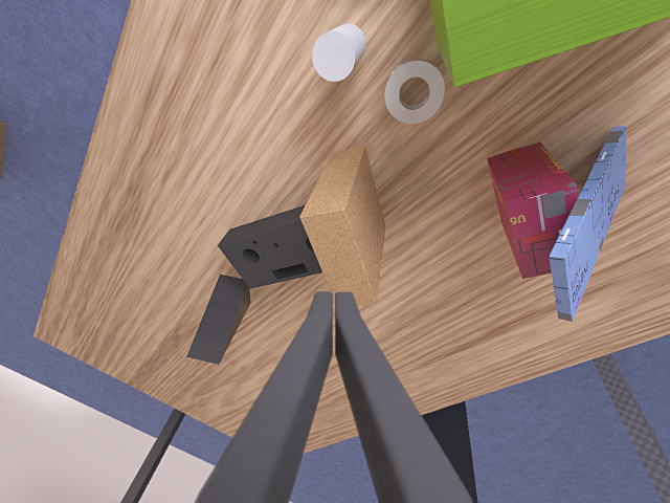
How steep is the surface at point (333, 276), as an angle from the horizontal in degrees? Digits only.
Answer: 0
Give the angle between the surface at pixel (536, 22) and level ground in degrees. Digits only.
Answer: 0
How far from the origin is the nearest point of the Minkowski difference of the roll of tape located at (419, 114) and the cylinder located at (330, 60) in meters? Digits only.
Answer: 0.03
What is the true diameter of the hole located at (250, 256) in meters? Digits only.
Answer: 0.03
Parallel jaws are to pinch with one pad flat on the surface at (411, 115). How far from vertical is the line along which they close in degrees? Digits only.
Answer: 1
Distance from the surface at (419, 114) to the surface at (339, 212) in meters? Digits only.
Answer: 0.16
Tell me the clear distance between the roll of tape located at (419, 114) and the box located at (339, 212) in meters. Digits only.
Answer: 0.05
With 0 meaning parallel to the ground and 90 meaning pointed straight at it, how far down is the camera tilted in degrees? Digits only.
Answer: 51
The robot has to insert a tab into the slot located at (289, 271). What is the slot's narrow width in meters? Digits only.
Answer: 0.02
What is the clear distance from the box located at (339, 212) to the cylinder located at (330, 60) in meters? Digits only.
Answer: 0.09
